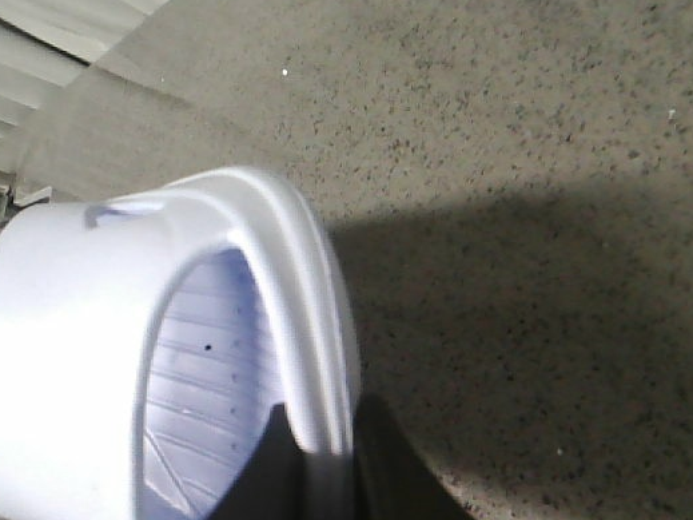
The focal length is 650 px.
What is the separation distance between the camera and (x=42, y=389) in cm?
12.5

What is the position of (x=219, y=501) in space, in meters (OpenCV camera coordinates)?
(-0.016, 0.031, 0.083)

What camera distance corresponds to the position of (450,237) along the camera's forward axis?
28.0 centimetres

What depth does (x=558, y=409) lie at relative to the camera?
218mm

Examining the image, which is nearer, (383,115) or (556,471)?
(556,471)

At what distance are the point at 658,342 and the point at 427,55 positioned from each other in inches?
7.42

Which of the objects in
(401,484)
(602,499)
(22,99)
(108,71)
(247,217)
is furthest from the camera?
(22,99)

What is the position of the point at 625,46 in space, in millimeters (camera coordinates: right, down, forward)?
(101, -77, 243)

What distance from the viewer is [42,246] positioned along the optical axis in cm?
14.3

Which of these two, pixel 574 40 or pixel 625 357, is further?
pixel 574 40

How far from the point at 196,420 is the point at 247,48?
406 millimetres

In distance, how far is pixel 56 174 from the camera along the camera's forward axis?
876 millimetres

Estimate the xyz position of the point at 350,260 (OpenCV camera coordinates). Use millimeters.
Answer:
(2, 0, 328)

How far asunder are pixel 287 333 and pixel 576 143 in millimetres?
179

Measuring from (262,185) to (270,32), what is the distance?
385mm

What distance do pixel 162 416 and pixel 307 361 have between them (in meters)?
0.07

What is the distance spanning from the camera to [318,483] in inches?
3.53

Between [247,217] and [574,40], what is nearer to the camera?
[247,217]

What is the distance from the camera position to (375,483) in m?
0.08

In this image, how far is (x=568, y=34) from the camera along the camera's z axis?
265mm

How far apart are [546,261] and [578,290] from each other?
18 mm

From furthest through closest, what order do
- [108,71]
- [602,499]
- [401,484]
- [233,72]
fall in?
1. [108,71]
2. [233,72]
3. [602,499]
4. [401,484]

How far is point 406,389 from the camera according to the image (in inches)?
10.73
